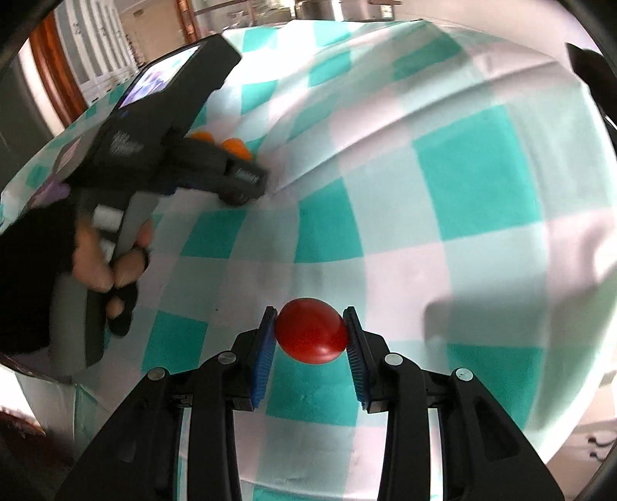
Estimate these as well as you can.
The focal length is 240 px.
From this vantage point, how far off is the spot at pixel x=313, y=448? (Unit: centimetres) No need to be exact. 11
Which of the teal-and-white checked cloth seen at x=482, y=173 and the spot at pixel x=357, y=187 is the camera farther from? spot at pixel x=357, y=187
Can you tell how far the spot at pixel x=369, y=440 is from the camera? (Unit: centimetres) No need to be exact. 11
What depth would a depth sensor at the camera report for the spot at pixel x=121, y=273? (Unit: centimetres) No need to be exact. 10
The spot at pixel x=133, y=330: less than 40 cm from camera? Yes.
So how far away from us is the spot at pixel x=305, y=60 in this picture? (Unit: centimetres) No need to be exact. 25
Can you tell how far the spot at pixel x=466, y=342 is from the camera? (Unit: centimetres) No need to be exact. 10
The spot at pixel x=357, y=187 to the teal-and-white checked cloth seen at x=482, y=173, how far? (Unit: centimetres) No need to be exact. 8
